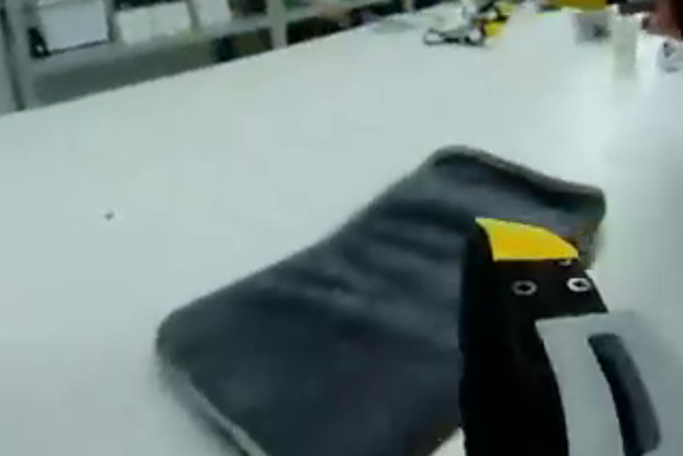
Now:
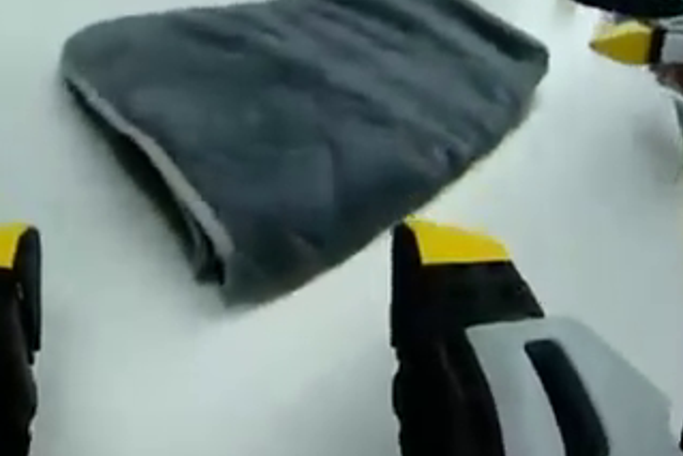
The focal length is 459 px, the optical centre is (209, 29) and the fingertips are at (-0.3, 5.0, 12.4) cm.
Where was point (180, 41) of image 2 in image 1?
[254, 319]
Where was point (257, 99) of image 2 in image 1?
[325, 364]
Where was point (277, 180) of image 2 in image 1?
[345, 441]
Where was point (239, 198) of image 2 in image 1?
out of view
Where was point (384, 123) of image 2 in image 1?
[435, 358]
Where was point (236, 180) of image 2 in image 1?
[311, 449]
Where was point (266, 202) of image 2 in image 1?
out of view
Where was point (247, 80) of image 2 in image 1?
[315, 344]
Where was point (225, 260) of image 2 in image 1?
out of view
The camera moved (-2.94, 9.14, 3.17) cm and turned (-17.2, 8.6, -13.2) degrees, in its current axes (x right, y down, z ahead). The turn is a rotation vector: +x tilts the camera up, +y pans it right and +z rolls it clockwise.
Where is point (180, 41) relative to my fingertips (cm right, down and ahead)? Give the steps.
Same point in image 1: (254, 319)
Lens distortion: too large to triangulate
Depth by eye ≈ 25.8 cm
Right of the camera = (x − centre x) × depth ÷ focal length = (180 − 209) × 25.8 ÷ 459 = -1.6 cm
Down from the camera = (y − centre y) × depth ÷ focal length = (41 − 29) × 25.8 ÷ 459 = 0.7 cm
From the fingertips = (right, down, depth) − fingertips = (-1.6, 0.7, 25.8) − (-0.3, 5.0, 12.4) = (-1.3, -4.3, 13.4) cm
Between the fingers? no
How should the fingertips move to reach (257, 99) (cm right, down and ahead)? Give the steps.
Same point in image 1: (325, 364)
Lens distortion: too large to triangulate
Depth by eye ≈ 21.7 cm
Right of the camera = (x − centre x) × depth ÷ focal length = (257 − 209) × 21.7 ÷ 459 = 2.3 cm
Down from the camera = (y − centre y) × depth ÷ focal length = (99 − 29) × 21.7 ÷ 459 = 3.3 cm
From the fingertips = (right, down, depth) − fingertips = (2.3, 3.3, 21.7) − (-0.3, 5.0, 12.4) = (2.6, -1.7, 9.3) cm
Between the fingers? no
